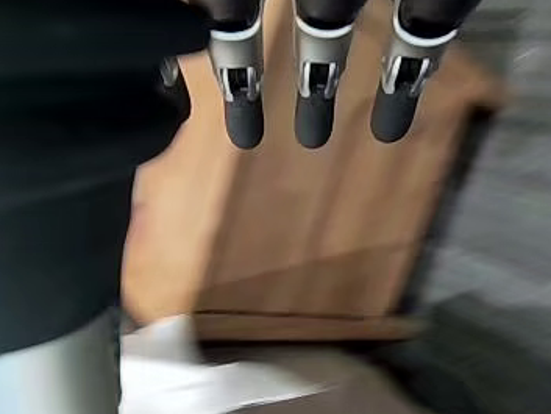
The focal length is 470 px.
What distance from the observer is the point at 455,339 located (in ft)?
2.309

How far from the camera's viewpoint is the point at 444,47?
0.135 meters

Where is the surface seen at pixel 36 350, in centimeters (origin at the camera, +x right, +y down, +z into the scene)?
(-3.5, 2.1, 6.7)

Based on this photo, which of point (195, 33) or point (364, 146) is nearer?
point (195, 33)

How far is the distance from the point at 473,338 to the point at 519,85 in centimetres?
38.8

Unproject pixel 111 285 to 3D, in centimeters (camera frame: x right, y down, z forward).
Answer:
(-2.6, 1.2, 7.4)

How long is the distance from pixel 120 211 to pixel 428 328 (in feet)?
2.454

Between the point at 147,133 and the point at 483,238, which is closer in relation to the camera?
the point at 147,133

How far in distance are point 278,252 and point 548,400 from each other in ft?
1.319

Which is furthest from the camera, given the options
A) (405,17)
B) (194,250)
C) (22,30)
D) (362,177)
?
(362,177)

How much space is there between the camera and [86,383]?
73 millimetres

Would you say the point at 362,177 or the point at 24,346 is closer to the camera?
the point at 24,346

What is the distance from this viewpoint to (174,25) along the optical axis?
5.8cm

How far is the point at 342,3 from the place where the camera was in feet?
0.417

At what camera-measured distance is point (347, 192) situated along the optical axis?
2.064ft

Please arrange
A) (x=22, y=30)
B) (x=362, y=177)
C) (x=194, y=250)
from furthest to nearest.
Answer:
(x=362, y=177) > (x=194, y=250) > (x=22, y=30)

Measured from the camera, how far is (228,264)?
54.2 cm

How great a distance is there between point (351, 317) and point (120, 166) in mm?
708

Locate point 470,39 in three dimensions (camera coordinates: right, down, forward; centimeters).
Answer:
(32.6, -27.7, 81.6)

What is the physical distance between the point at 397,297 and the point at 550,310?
232mm

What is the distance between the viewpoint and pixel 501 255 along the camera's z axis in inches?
26.97

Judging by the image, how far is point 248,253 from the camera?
555mm
